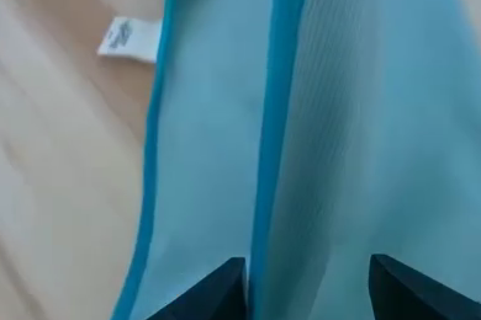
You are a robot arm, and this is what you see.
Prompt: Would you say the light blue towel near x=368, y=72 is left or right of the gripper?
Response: right

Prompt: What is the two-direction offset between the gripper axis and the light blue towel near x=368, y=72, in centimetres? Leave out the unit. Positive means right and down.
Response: [3.4, -5.0]

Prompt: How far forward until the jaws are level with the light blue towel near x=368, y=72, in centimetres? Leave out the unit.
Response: 9.1

